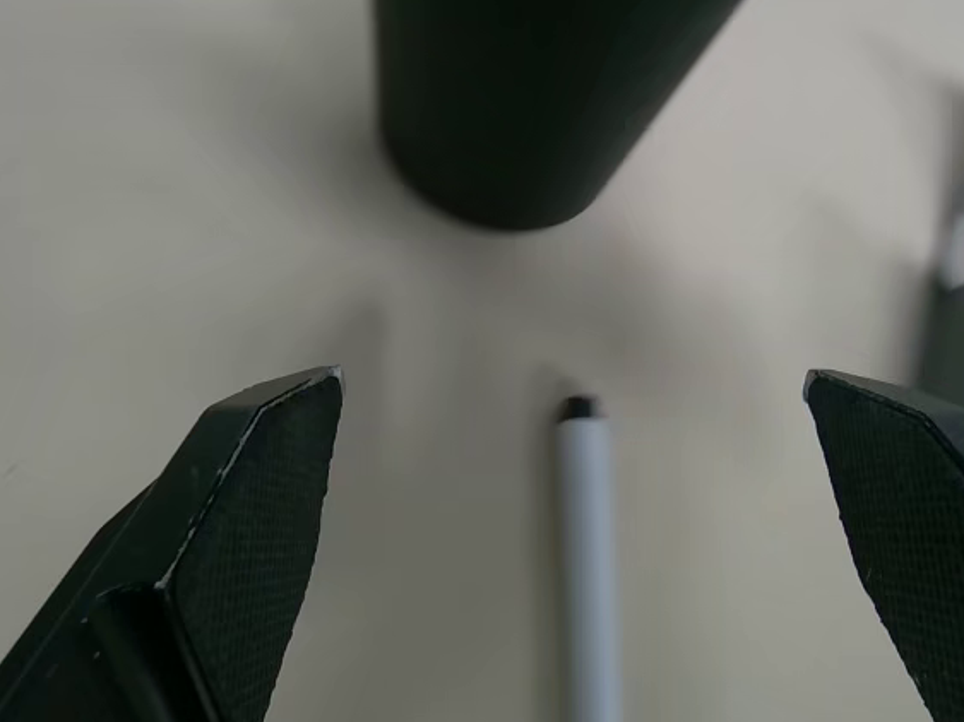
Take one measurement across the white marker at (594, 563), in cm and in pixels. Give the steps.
Physical size ≈ 1.0 cm
Opposite edges: (566, 565), (614, 563)
Apparent size = √((614 - 566)² + (565 - 563)²) = 48 px
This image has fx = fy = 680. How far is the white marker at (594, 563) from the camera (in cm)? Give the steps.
Depth = focal length · physical size / apparent size = 680 · 1.0 / 48 = 14.2 cm
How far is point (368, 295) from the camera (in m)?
0.156
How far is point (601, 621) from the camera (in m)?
0.137
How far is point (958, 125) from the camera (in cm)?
22.4
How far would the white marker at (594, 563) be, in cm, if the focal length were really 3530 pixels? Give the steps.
Depth = focal length · physical size / apparent size = 3530 · 1.0 / 48 = 73.5 cm
